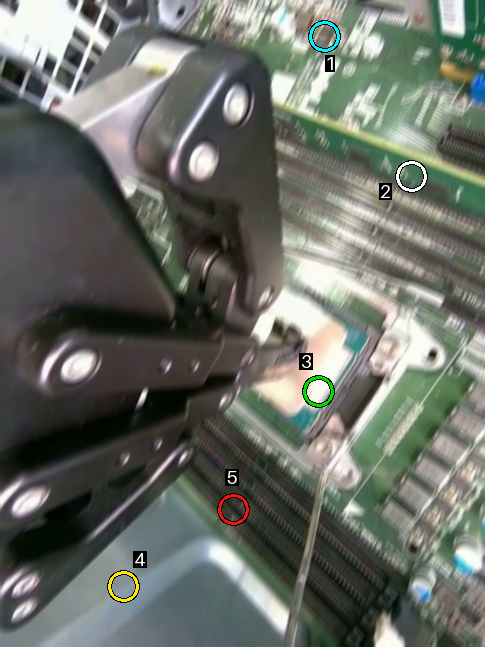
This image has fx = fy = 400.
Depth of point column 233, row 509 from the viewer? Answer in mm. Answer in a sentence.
Point column 233, row 509 sits about 179 mm away.
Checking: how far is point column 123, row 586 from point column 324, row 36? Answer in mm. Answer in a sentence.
My estimate is 232 mm.
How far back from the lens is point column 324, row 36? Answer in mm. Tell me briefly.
169 mm, roughly.
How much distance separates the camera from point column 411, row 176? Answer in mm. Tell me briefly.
Roughly 134 mm from the viewpoint.
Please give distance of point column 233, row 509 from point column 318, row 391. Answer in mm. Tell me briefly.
About 70 mm.
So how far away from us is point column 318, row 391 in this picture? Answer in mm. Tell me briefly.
Around 157 mm.
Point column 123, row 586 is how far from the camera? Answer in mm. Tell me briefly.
142 mm from the camera.
